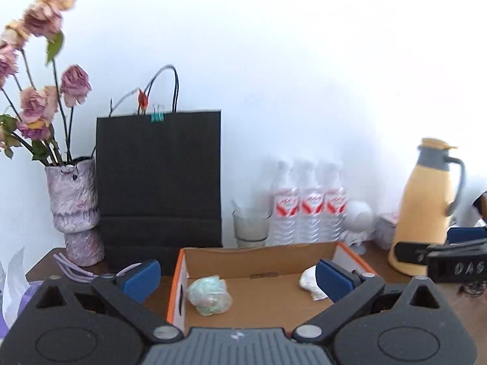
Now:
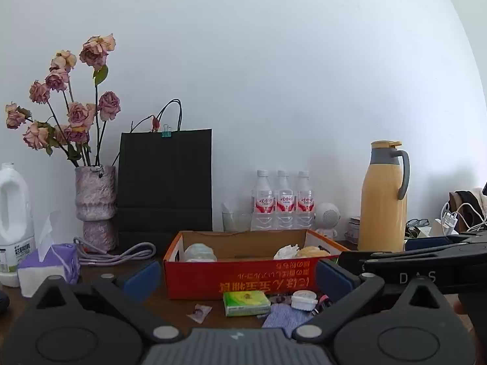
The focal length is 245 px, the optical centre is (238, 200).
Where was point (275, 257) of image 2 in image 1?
[301, 281]
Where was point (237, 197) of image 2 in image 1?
[252, 192]
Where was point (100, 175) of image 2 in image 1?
[74, 177]
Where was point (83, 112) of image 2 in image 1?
[39, 101]
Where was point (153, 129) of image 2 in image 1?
[139, 110]
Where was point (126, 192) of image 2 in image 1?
[109, 198]
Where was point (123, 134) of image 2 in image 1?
[99, 120]
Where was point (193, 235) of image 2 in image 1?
[198, 253]
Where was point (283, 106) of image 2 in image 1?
[313, 76]
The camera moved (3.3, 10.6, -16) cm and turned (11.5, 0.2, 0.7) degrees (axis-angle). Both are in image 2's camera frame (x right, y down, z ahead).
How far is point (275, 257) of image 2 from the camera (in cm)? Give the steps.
Match in image 1: (301, 281)
Lens distortion: too large to triangulate
Estimated depth ≈ 56.0 cm
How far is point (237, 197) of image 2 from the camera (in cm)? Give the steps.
Match in image 1: (252, 192)
Lens distortion: small
Corrected for the turn = (252, 192) rotated by (-11.5, -0.2, -0.7) degrees = (252, 241)
Shift in y = 241 − 197 = 44 px
Pixels from centre = 241 − 200 = 41 px
Depth = (focal length × move down − pixels from centre × move ahead) / shift = (245 × 10.6 − 41 × (-16)) / 44 = (2597 − (-656)) / 44 = 3253 / 44 = 73.9 cm
